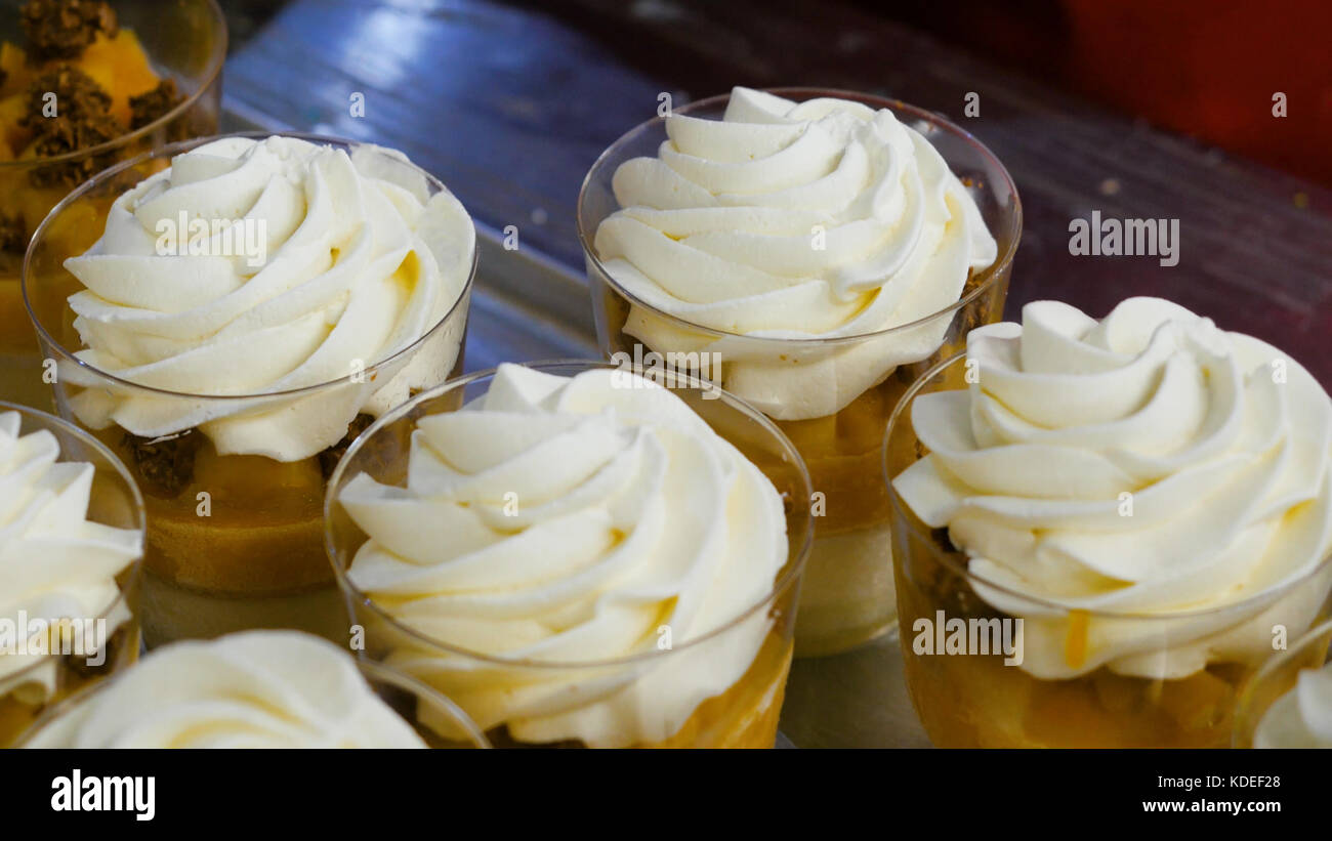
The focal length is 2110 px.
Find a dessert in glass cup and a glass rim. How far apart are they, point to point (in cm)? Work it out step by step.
Dessert in glass cup: pixel (806, 288), depth ≈ 36.3 cm
Glass rim: pixel (608, 663), depth ≈ 29.1 cm
Gap across the image ≈ 6.5 cm
Depth gap = 36.3 − 29.1 = 7.2 cm
Straight-line distance = √(gap across the image² + depth gap²) = √(6.5² + 7.2²) = 9.7 cm
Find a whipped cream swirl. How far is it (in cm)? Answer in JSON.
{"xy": [572, 556], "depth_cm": 31.0}
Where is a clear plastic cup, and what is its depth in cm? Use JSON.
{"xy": [199, 489], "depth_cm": 35.2}
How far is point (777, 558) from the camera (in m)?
0.317
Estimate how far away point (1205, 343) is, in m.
0.336
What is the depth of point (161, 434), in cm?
34.6
